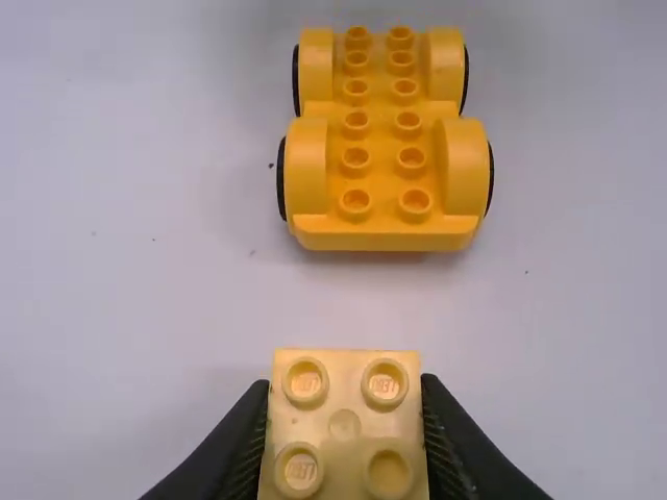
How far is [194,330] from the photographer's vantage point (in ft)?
0.383

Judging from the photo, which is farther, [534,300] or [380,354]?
[534,300]

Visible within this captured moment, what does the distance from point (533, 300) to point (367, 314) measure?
4.9cm

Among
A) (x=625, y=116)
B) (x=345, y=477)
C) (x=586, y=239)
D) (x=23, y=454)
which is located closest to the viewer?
(x=345, y=477)

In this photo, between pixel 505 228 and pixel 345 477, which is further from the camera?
pixel 505 228

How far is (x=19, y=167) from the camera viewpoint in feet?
0.498

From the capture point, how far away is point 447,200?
110mm

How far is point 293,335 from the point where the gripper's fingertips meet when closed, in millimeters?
28

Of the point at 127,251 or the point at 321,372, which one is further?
the point at 127,251

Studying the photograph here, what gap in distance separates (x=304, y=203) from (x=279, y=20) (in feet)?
0.454

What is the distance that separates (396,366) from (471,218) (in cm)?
4.9

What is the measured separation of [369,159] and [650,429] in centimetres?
10.1

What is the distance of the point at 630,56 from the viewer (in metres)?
0.181

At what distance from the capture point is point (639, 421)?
10.2 centimetres

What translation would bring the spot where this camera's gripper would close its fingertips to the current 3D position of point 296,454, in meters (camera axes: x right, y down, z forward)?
(-0.009, 0.005, -0.016)

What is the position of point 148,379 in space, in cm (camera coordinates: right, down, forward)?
(-5.3, 3.4, 11.0)

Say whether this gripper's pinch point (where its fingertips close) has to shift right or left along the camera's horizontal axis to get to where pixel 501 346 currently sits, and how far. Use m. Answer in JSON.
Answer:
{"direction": "right", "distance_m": 0.044}

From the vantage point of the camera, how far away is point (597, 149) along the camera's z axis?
0.498ft

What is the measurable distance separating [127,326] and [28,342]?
0.092 feet

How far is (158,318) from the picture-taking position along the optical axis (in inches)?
4.68

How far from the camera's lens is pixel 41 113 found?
6.60 inches

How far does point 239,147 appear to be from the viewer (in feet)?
0.509

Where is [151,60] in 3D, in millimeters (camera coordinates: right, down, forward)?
(-88, -89, 185)

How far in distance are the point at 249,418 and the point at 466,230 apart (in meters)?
0.071

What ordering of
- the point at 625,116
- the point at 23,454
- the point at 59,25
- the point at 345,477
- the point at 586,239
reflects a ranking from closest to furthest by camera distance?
the point at 345,477
the point at 23,454
the point at 586,239
the point at 625,116
the point at 59,25

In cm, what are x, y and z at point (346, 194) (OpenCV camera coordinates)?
(0.1, -1.6, 11.3)

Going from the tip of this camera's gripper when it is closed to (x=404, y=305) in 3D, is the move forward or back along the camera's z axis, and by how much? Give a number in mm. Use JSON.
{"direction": "forward", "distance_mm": 25}
